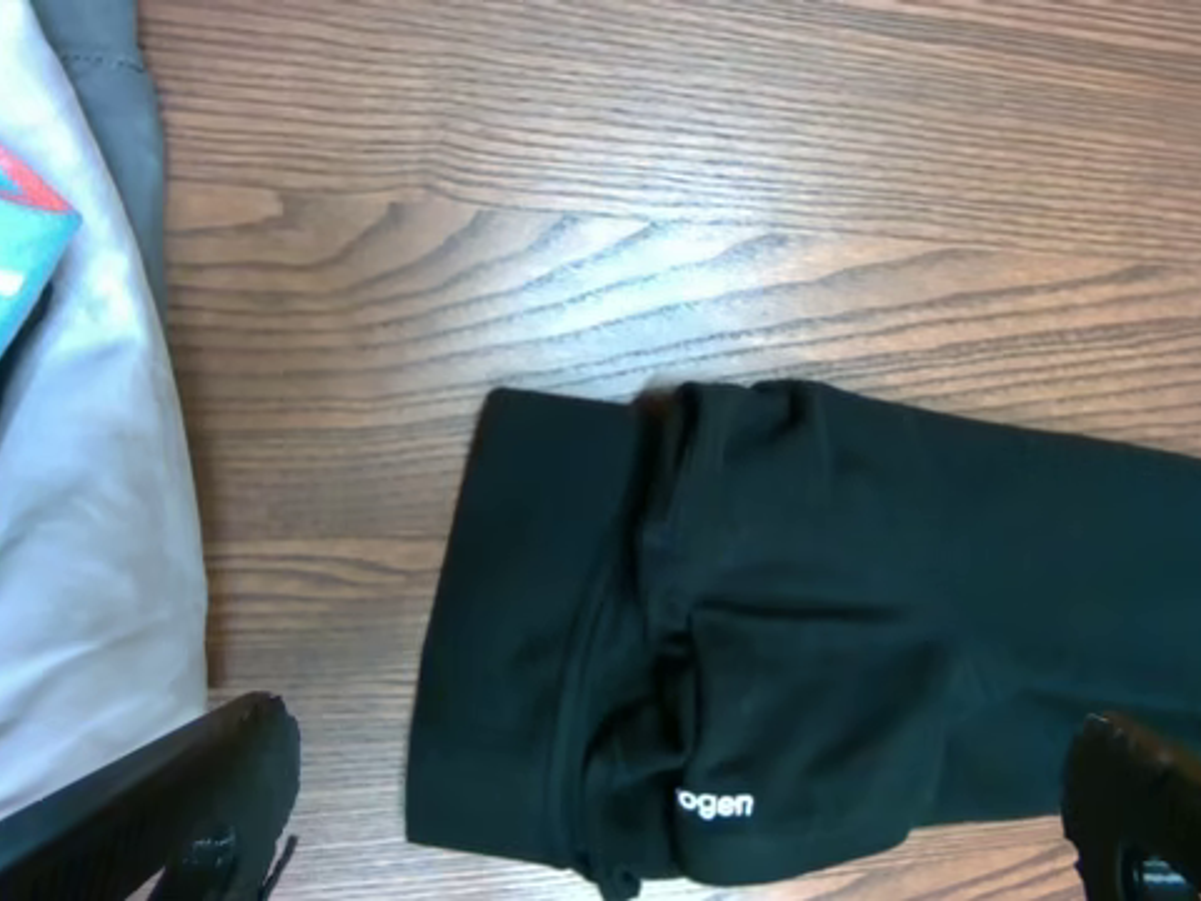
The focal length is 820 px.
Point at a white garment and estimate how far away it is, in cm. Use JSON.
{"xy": [46, 636], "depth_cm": 22.5}
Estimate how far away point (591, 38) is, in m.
0.299
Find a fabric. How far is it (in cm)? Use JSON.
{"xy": [809, 591], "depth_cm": 33.6}
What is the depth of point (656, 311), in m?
0.317
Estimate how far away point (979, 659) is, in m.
0.347
